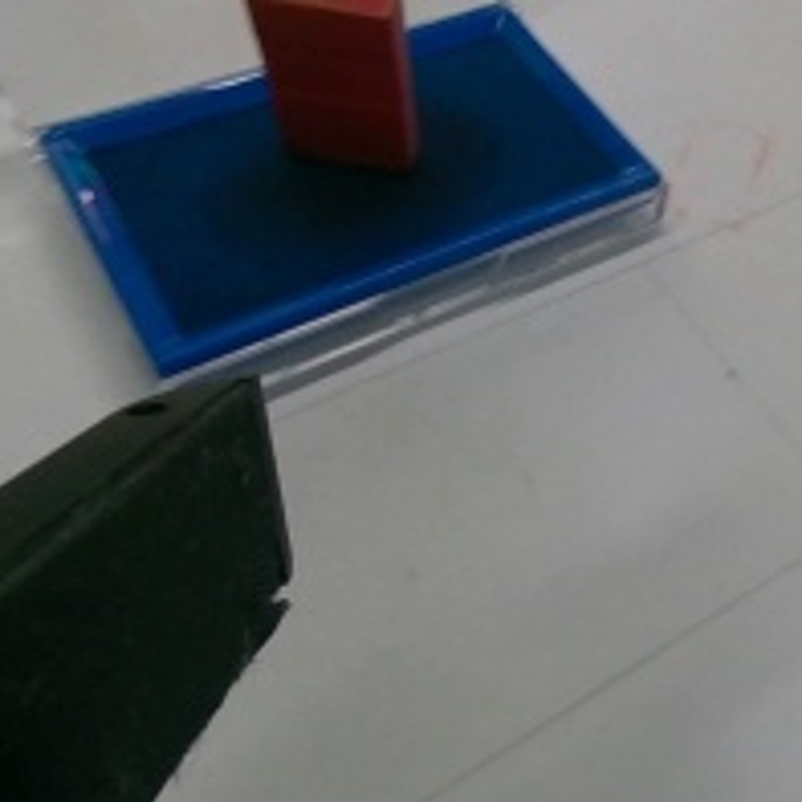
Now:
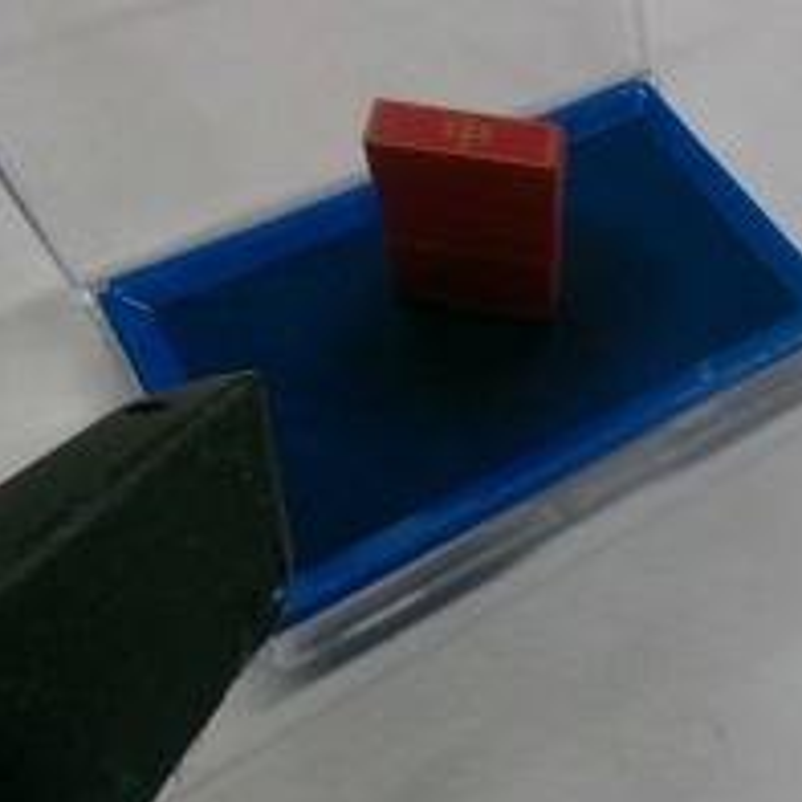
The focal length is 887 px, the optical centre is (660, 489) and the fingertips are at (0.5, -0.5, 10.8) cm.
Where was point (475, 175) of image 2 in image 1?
[333, 27]
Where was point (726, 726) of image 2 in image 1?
[534, 474]
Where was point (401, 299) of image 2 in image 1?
[289, 153]
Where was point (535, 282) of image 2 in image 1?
[392, 133]
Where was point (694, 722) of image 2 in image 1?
[507, 471]
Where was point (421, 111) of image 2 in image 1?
out of view
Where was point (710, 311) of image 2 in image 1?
[542, 171]
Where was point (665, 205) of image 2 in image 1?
[514, 96]
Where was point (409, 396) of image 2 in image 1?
[289, 221]
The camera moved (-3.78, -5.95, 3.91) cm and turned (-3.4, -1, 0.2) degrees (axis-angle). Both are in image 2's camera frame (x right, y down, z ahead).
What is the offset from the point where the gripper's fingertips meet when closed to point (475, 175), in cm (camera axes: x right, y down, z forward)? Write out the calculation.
Same point in image 1: (333, 27)
Lens distortion: small
Without the rotation = (333, 27) rotated by (3.4, 1, -0.2) degrees = (338, -38)
Shift in y = -38 - 175 = -213 px
Pixels from centre = -38 - 489 = -527 px
Depth = (focal length * move down - pixels from centre * move ahead) / shift = (887 * (-5.95) - (-527) * 3.91) / (-213) = (-5277.65 - (-2060.57)) / (-213) = -3217.08 / (-213) = 15.1 cm
Right of the camera = (x - centre x) * depth / focal length = (475 - 660) * 15.1 / 887 = -3.1 cm
Down from the camera = (y - centre y) * depth / focal length = (175 - 489) * 15.1 / 887 = -5.3 cm
Offset = (right, down, depth) - fingertips = (-3.1, -5.3, 15.1) - (0.5, -0.5, 10.8) = (-3.6, -4.8, 4.3) cm
Between the fingers? no
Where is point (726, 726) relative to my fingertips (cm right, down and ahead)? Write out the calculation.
Same point in image 1: (534, 474)
Lens distortion: small
Without the rotation = (534, 474) rotated by (3.4, 1, -0.2) degrees = (549, 422)
Shift in y = 422 - 726 = -304 px
Pixels from centre = 422 - 489 = -67 px
Depth = (focal length * move down - pixels from centre * move ahead) / shift = (887 * (-5.95) - (-67) * 3.91) / (-304) = (-5277.65 - (-261.97)) / (-304) = -5015.68 / (-304) = 16.5 cm
Right of the camera = (x - centre x) * depth / focal length = (726 - 660) * 16.5 / 887 = 1.2 cm
Down from the camera = (y - centre y) * depth / focal length = (726 - 489) * 16.5 / 887 = 4.4 cm
Offset = (right, down, depth) - fingertips = (1.2, 4.4, 16.5) - (0.5, -0.5, 10.8) = (0.7, 4.9, 5.7) cm
Between the fingers? no
